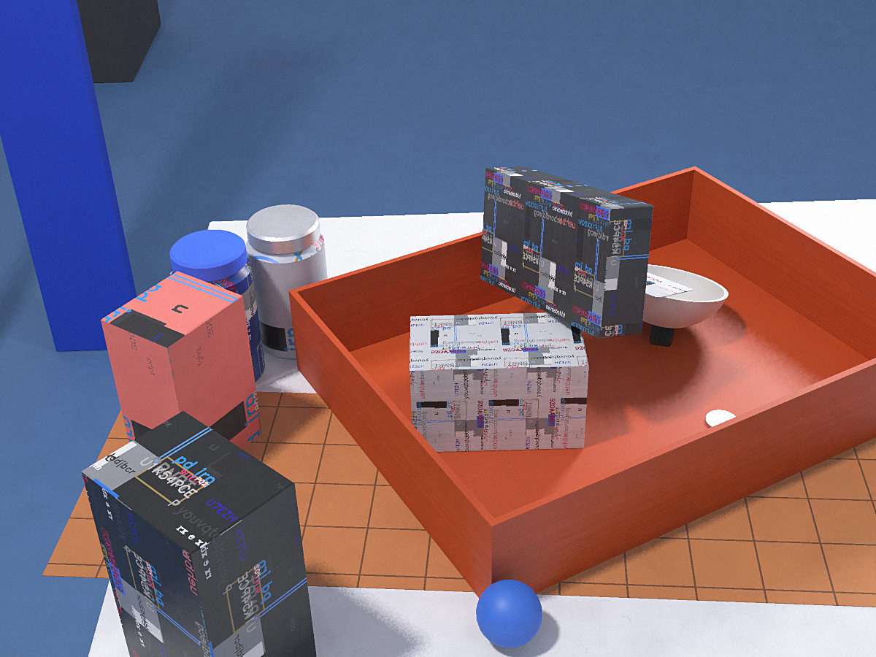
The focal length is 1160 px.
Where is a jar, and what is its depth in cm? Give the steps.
Position in the image: (283, 268)
Edge pixels: (255, 286), (327, 276)
Apparent span = sqrt((327 - 255)^2 + (286 - 276)^2) = 73 px
True span: about 5.7 cm
Depth = focal length * true span / apparent span = 1160 * 5.7 / 73 = 90.6 cm
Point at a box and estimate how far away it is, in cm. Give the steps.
Position in the image: (184, 359)
Edge pixels: (113, 373), (250, 354)
Apparent span = sqrt((250 - 113)^2 + (373 - 354)^2) = 138 px
True span: about 9.4 cm
Depth = focal length * true span / apparent span = 1160 * 9.4 / 138 = 79.0 cm
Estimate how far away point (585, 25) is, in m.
3.674
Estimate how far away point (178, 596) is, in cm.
60.1
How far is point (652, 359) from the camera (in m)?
0.935
